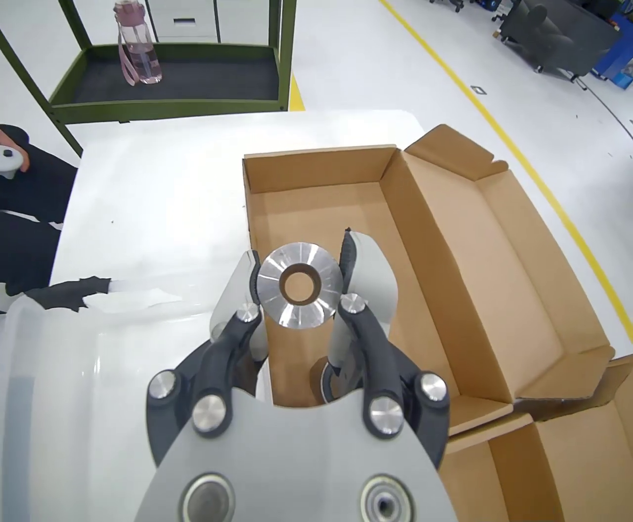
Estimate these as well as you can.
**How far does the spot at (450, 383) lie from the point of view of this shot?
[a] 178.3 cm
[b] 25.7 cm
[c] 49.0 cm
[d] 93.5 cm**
b

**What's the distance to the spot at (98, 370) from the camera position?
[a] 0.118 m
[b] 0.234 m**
b

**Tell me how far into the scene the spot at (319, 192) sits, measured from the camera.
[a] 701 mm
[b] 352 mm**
b

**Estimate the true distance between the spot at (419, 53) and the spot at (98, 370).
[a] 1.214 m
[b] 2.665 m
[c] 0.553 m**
b

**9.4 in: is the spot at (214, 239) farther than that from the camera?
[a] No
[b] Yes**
b

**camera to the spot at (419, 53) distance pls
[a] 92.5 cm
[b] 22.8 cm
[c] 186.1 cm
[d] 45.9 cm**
c

